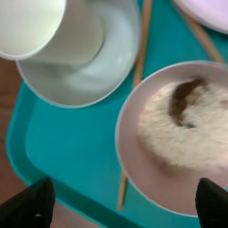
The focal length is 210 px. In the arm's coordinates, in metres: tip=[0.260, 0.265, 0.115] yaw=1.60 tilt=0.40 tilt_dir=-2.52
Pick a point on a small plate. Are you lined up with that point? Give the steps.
Small plate: at (73, 85)
Going straight down, the gripper lands at: (151, 137)
Offset right in the image ≈ -0.083 m
Offset up in the image ≈ 0.051 m
Image right, in the arm's axes = (cos(yaw), sin(yaw)) = (cos(1.60), sin(1.60)) = (-0.029, 1.000)
Image up, in the arm's axes = (-sin(yaw), cos(yaw)) = (-1.000, -0.029)
Move = offset right × image right + offset up × image up = -0.083 × (-0.029, 1.000) + 0.051 × (-1.000, -0.029) = (-0.049, -0.084) m
New position = tip + move = (0.260, 0.265) + (-0.049, -0.084) = (0.211, 0.181) m
Length of the move = √((-0.049)² + (-0.084)²) = 0.097 m
Lined up (within 0.02 m)? 0.097 ≥ 0.02, so no
